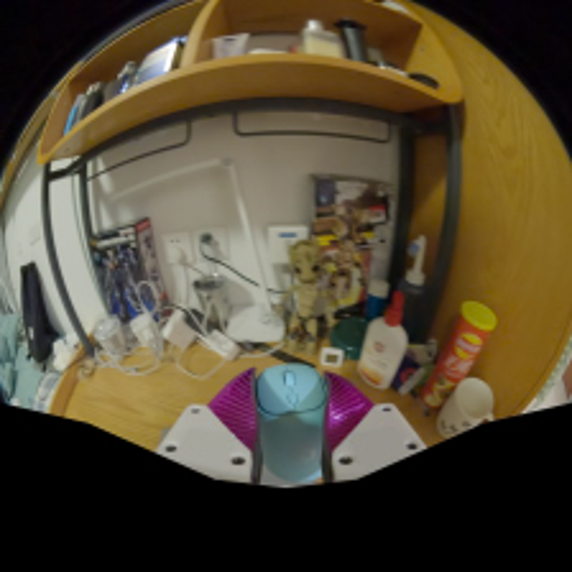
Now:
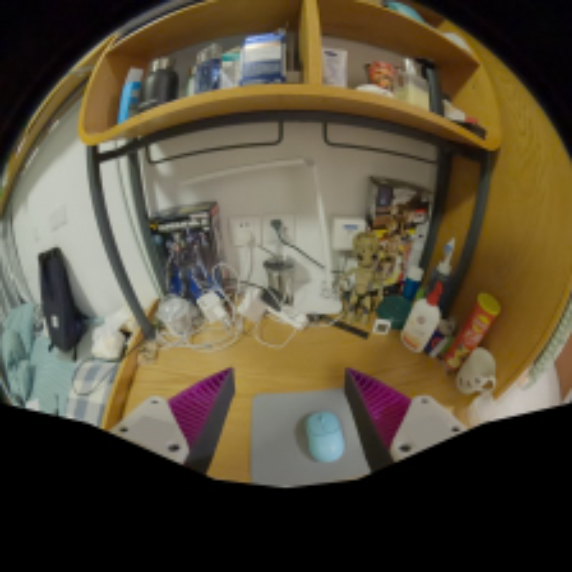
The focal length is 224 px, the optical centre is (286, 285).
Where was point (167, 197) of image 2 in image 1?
[109, 215]
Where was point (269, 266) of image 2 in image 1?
[198, 286]
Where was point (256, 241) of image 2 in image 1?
[188, 258]
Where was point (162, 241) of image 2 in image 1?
[99, 258]
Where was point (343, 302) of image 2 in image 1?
[286, 328]
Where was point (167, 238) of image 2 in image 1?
[103, 256]
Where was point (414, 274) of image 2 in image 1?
[378, 289]
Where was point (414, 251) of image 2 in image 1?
[376, 261]
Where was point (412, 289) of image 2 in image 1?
[377, 309]
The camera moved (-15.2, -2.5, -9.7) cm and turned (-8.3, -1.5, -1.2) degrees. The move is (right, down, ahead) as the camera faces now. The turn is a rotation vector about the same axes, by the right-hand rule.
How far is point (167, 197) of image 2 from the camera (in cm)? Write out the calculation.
Match in image 1: (109, 215)
Lens distortion: too large to triangulate
Depth ≈ 53.5 cm
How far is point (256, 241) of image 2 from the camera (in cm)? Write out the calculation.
Match in image 1: (188, 258)
Lens distortion: too large to triangulate
Depth ≈ 63.0 cm
